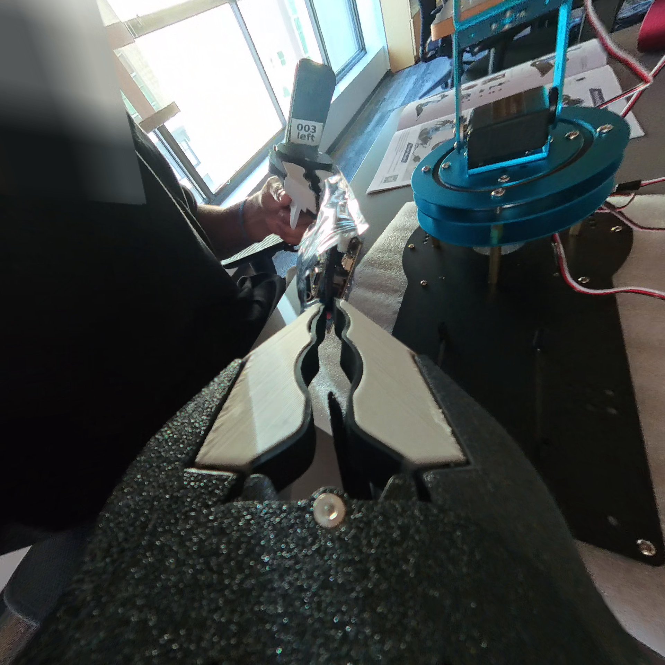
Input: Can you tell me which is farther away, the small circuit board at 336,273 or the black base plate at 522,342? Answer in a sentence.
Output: I think the black base plate.
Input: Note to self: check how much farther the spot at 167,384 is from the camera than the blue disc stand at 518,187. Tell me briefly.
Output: Approximately 167 millimetres.
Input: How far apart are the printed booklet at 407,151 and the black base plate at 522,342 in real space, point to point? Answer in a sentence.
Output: I get 398 millimetres.
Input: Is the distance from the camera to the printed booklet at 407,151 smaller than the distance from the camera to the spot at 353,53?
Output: Yes.
